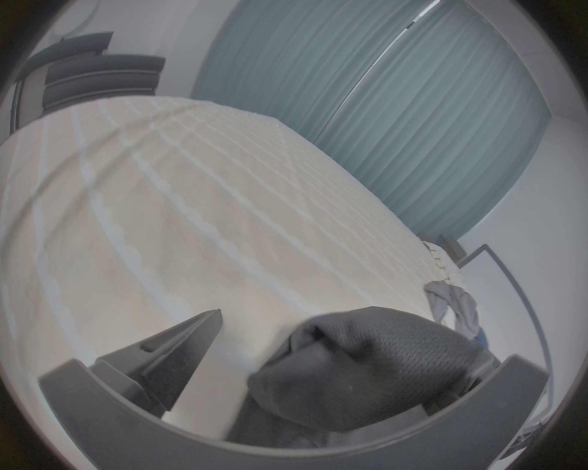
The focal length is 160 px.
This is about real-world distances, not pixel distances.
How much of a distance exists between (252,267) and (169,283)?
0.253ft

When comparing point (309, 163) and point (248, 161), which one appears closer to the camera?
point (248, 161)

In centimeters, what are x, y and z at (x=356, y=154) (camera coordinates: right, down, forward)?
(52.2, -66.4, 118.3)

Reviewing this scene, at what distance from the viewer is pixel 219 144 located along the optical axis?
282mm

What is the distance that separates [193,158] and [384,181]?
4.605ft

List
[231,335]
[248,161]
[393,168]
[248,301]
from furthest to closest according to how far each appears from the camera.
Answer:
[393,168]
[248,161]
[248,301]
[231,335]

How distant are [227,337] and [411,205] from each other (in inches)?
63.02

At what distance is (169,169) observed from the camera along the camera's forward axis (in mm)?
170

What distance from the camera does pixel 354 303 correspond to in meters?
0.20

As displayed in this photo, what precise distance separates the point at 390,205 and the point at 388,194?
10.8 cm

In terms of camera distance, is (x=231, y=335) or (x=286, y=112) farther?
(x=286, y=112)

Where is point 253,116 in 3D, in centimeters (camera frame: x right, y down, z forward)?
(-20.0, -59.4, 66.9)

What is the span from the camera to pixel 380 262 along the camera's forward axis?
331 millimetres

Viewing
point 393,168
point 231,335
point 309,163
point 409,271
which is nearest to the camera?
point 231,335

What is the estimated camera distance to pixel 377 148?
43.14 inches

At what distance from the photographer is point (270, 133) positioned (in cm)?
56.9

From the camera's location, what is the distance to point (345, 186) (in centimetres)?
62.1

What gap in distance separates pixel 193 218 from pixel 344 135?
4.488 ft

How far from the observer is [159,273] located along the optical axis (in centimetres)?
10.0

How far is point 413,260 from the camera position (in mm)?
526

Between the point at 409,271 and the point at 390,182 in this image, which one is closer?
the point at 409,271

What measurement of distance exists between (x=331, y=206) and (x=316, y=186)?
7.6 centimetres

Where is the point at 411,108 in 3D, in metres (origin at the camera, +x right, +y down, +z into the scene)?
(0.912, -0.978, 0.833)
